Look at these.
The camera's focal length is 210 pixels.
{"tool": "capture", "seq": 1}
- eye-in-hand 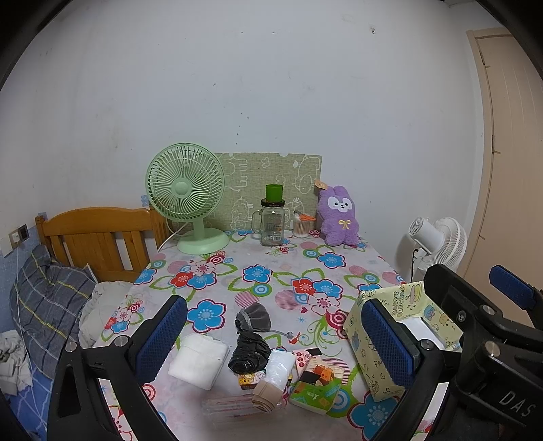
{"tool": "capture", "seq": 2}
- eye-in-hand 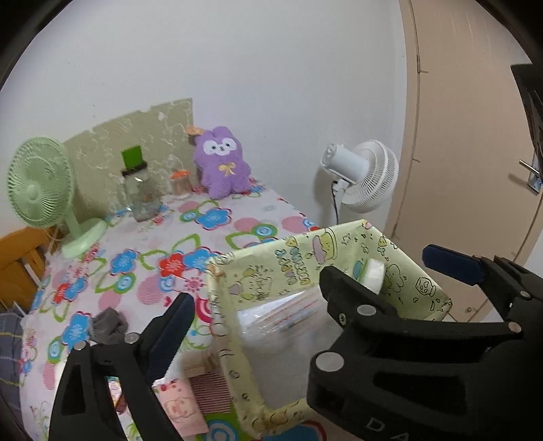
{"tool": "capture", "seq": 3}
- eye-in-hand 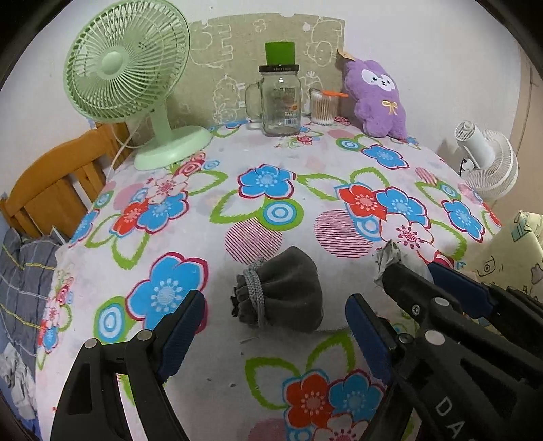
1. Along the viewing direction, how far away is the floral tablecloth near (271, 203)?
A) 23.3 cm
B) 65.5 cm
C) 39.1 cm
A) 23.3 cm
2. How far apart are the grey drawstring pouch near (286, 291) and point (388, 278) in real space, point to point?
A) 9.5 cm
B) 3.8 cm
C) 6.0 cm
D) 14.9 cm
C) 6.0 cm
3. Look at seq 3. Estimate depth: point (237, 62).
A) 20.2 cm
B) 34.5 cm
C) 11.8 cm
B) 34.5 cm
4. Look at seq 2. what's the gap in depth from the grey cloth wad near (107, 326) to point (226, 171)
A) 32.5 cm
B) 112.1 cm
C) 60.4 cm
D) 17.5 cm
A) 32.5 cm
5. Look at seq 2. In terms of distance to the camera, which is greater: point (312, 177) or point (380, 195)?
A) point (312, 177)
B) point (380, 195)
A) point (312, 177)
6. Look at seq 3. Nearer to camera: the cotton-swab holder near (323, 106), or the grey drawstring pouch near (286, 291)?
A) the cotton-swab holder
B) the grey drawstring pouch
B) the grey drawstring pouch
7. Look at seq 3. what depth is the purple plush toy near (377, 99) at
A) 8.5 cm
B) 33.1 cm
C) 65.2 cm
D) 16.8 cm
B) 33.1 cm
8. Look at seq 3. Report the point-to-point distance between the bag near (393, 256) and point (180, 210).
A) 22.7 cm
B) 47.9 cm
A) 22.7 cm
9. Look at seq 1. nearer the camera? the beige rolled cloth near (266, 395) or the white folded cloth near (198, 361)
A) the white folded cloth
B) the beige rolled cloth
B) the beige rolled cloth
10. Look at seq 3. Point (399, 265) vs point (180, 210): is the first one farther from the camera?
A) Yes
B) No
B) No
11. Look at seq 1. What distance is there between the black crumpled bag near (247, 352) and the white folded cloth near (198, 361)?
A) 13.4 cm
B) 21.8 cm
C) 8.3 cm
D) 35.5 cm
C) 8.3 cm
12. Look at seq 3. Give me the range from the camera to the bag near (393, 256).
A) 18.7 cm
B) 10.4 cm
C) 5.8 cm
B) 10.4 cm
